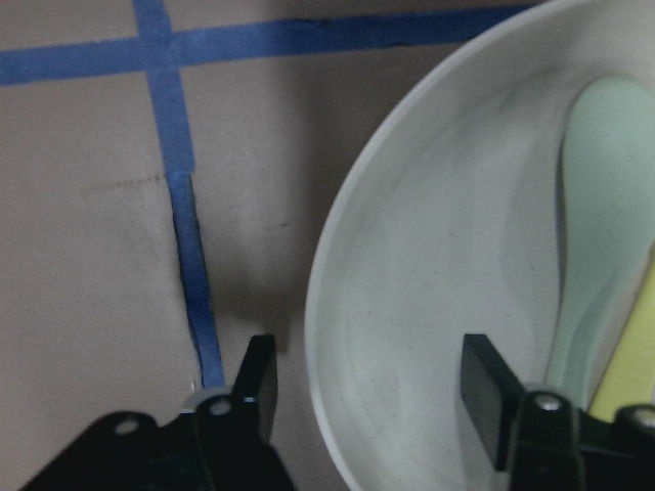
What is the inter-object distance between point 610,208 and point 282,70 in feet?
0.40

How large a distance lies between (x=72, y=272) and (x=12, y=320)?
0.03m

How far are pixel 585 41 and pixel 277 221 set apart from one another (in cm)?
11.2

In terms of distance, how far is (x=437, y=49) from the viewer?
0.511ft

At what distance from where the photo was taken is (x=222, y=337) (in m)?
0.17

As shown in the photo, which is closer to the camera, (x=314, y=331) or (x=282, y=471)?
(x=282, y=471)

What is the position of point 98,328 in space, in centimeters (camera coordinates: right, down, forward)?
(-8.1, 2.9, 16.3)

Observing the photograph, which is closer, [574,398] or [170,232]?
[170,232]

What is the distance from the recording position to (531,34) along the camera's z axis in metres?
0.14

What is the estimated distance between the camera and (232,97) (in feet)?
0.50

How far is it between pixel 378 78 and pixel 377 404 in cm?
11.5

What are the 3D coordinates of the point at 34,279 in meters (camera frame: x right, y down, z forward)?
(-0.100, 0.012, 0.158)

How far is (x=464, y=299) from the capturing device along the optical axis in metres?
0.17

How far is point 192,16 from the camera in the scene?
146 millimetres

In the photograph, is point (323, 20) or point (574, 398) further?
point (574, 398)

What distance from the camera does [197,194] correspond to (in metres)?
0.16

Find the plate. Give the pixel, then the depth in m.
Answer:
(440, 265), 0.171 m

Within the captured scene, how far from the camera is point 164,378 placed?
0.17m

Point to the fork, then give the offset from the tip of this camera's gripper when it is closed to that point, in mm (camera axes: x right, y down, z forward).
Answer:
(630,378), offset (99, 12, 20)
